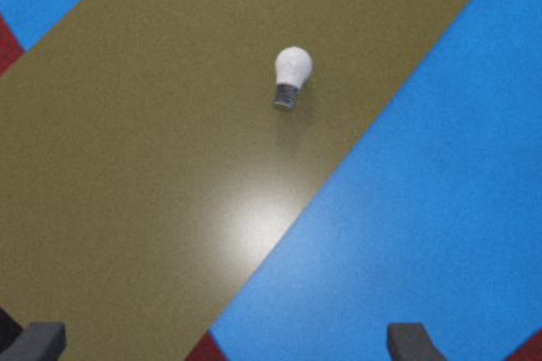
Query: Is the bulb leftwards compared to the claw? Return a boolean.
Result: False
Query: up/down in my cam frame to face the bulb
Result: Up
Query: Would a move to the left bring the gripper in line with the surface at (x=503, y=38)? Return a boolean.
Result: False
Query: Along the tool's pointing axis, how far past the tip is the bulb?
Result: Roughly 281 millimeters
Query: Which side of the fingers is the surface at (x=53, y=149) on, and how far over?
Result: 148 millimeters left
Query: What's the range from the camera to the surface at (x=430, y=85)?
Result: Roughly 425 millimeters
